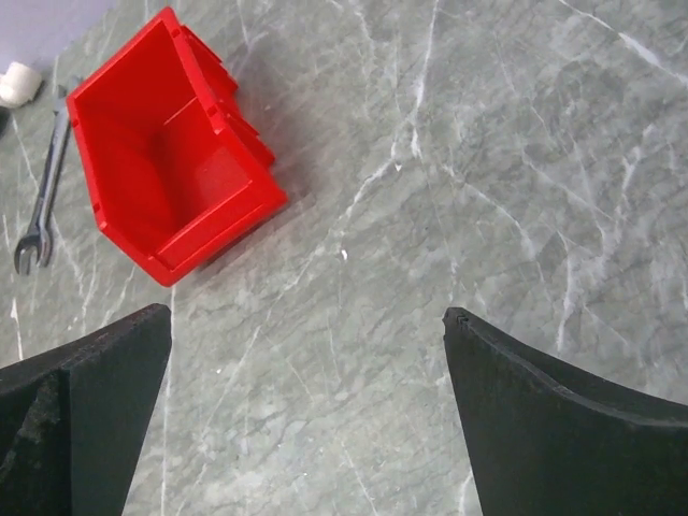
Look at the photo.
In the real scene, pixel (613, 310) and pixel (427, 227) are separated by 12 cm, point to point.
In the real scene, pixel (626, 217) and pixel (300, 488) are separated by 26 cm, point to point.
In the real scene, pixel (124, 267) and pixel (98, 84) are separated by 16 cm, point to point.
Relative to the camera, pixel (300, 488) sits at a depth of 30 cm.
